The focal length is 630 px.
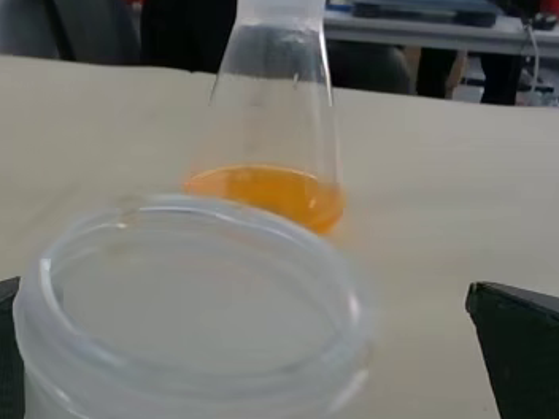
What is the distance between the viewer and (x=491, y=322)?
98 millimetres

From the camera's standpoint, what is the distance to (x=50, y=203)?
1.294 feet

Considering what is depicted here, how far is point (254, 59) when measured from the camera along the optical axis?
0.291 m

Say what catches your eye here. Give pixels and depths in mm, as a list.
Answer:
- bottle (275, 83): 295 mm

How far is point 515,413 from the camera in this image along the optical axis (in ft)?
0.290
